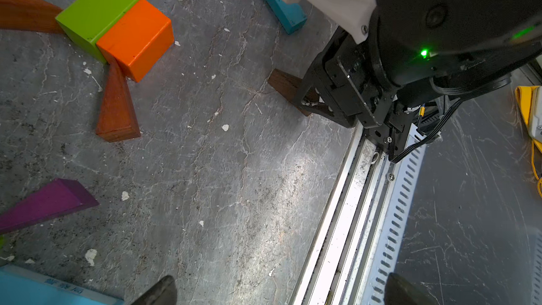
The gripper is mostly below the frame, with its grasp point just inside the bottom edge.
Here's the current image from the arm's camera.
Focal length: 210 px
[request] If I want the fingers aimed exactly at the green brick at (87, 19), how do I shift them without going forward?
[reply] left 15.9 cm / up 11.4 cm
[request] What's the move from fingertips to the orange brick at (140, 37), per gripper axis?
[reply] left 12.4 cm / up 10.2 cm / forward 15.3 cm
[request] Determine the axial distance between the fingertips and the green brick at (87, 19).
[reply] 14.5 cm
